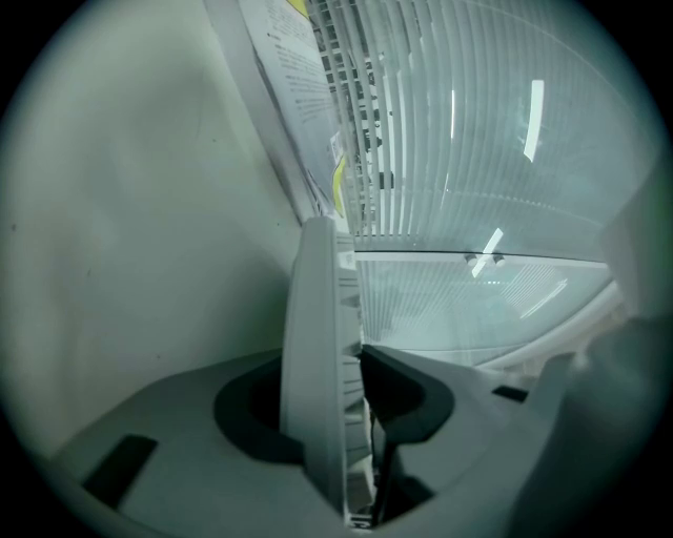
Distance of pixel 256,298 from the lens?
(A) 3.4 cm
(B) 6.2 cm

B

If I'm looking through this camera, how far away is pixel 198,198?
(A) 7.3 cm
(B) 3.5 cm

B

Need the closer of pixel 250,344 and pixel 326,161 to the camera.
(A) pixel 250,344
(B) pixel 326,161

A

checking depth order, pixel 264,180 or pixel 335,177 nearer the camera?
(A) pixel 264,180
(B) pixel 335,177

A

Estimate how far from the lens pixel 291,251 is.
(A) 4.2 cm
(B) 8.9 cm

B

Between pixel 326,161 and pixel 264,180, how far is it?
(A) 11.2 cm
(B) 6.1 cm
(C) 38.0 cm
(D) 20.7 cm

B

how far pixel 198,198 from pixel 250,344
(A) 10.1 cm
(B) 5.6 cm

B

